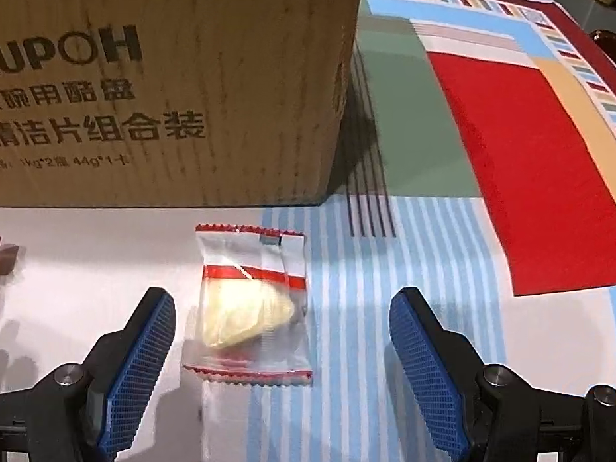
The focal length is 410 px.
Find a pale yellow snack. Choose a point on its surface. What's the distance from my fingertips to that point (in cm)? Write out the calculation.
Where the fingertips would meet: at (285, 295), depth ≈ 12.9 cm
Pale yellow snack: at (241, 311), depth ≈ 13.5 cm
Ahead = object depth - fingertip depth = 13.5 - 12.9 = 0.6 cm
Right of the fingertips ≈ -1.5 cm
Down from the fingertips ≈ 0.7 cm
Total distance = √(ahead² + right² + down²) = √(0.6² + (-1.5)² + 0.7²) = 1.8 cm
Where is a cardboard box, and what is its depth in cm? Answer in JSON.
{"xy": [119, 12], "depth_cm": 9.7}
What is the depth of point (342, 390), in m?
0.127
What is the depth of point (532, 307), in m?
0.145
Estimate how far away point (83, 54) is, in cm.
10.6
